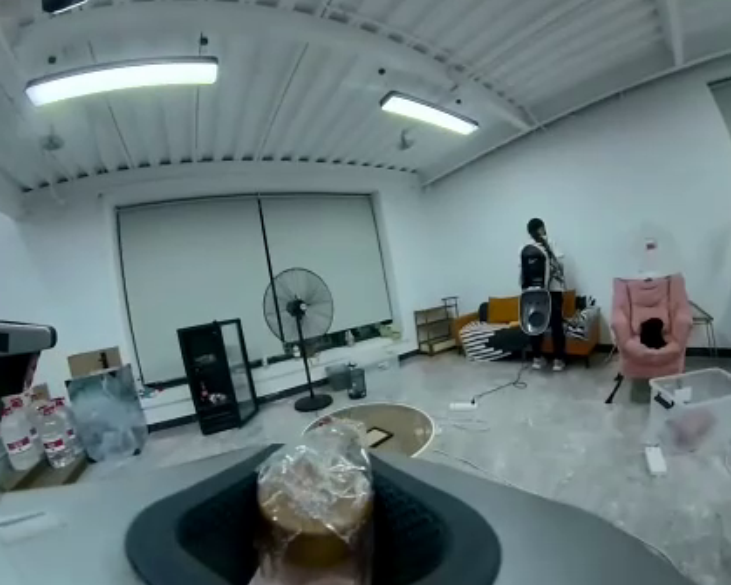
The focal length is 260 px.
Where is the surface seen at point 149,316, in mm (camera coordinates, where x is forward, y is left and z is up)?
(2417, 2474, -224)

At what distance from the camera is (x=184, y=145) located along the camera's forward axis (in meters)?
2.22

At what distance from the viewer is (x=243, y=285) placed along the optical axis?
3.05 m

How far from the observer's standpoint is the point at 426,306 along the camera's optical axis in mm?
4288

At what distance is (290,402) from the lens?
279.4 centimetres

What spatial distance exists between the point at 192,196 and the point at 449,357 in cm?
400.6

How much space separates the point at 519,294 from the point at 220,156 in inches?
164.27

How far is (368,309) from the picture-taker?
396.5 cm

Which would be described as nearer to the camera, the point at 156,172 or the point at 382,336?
the point at 156,172

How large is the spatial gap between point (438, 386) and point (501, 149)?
324.6 cm

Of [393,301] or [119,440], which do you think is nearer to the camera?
[119,440]

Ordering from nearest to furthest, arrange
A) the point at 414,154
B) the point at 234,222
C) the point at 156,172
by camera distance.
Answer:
the point at 156,172, the point at 234,222, the point at 414,154

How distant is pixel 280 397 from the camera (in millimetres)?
2933

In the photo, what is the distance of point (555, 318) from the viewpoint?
8.175 ft

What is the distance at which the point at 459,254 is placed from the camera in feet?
13.76

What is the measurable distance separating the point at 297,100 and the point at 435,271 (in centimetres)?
321.6

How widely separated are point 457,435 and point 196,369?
2.38 meters

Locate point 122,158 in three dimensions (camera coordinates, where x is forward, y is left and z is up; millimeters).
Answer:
(1947, 2442, 1517)

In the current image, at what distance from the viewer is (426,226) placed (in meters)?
4.46

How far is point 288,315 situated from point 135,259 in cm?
199.0

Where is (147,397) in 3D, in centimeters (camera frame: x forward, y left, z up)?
(212.1, 235.0, -110.0)

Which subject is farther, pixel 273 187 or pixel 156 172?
pixel 273 187

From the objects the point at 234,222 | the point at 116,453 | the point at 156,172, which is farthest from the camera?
the point at 234,222
